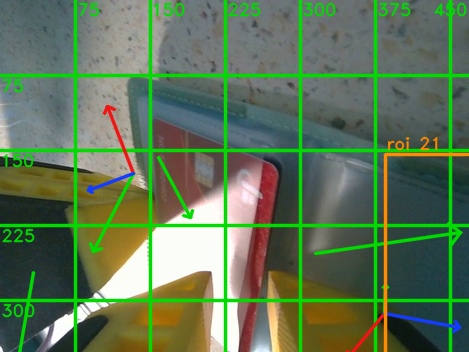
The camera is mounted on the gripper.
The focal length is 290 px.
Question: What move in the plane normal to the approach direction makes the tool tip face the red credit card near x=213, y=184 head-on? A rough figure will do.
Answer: left by 1 cm, up by 3 cm

